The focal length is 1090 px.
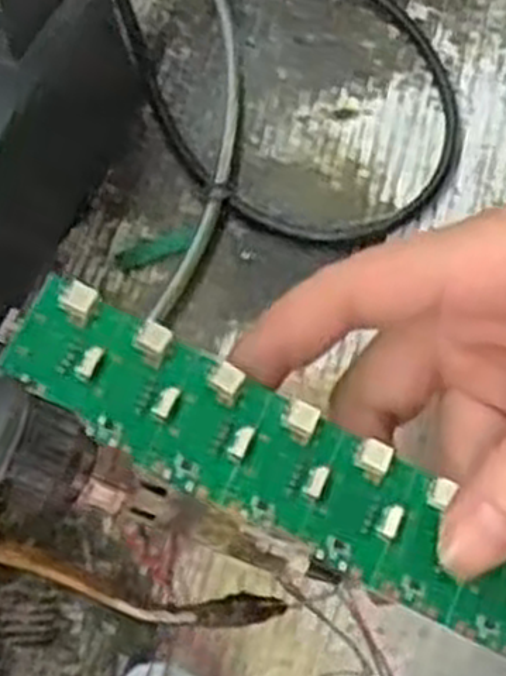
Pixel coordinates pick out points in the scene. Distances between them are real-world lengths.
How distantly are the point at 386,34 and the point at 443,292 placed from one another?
140 millimetres

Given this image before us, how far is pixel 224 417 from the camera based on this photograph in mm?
261

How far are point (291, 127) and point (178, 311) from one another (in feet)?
0.247

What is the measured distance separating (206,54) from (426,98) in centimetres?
7.9

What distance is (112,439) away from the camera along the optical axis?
254 mm

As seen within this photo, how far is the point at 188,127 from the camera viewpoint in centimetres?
36.5

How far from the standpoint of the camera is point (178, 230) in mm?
353

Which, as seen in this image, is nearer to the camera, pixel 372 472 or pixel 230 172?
pixel 372 472

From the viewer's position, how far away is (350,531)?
10.24 inches

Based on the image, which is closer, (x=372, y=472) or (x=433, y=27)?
(x=372, y=472)

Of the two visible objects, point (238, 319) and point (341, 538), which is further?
point (238, 319)

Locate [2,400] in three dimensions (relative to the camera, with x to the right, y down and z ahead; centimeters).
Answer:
(-4.5, 1.1, 20.2)

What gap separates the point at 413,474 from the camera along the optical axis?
0.267 metres

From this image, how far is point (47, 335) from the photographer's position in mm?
257

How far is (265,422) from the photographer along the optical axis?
0.865 feet

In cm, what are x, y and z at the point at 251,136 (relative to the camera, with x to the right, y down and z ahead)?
(-0.1, -6.8, 36.3)

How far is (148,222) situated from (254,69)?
6.7 cm

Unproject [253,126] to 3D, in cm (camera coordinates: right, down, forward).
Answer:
(0.0, -7.1, 36.4)

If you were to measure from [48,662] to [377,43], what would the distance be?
0.725 ft

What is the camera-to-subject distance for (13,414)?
20.3cm
